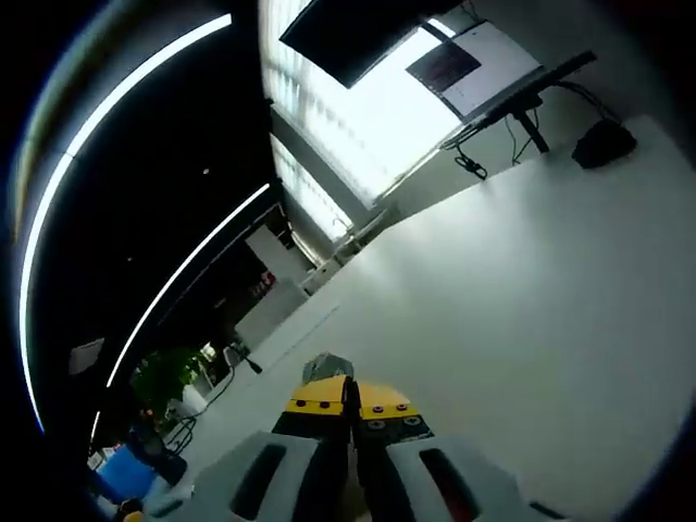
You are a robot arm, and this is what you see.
Operator: Is point column 243, row 398 in excess of 0.2 meters from the lens?
Robot: yes
Operator: Camera-to-point column 522, row 344 range? Report lengths in metres.
Robot: about 0.107 meters
Operator: camera to point column 303, row 409 longer than camera to point column 331, row 301?
Robot: no
Operator: In this image, which is closer: point column 315, row 107 or point column 537, row 374?
Robot: point column 537, row 374
